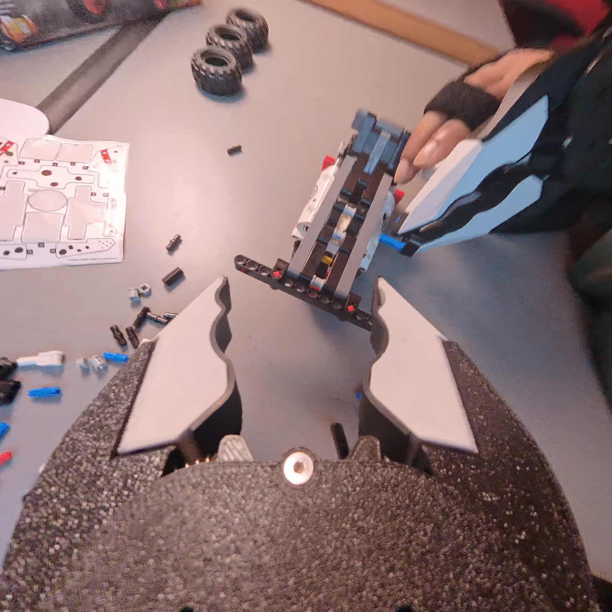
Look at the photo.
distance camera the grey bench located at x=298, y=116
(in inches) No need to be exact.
13 inches
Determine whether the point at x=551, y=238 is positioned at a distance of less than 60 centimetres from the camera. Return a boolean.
true
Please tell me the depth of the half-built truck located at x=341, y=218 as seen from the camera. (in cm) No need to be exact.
18 centimetres
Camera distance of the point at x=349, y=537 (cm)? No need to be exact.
4 centimetres
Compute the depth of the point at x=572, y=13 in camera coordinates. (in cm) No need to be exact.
64 centimetres
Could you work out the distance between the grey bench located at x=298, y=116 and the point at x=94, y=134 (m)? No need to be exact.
0.22 metres
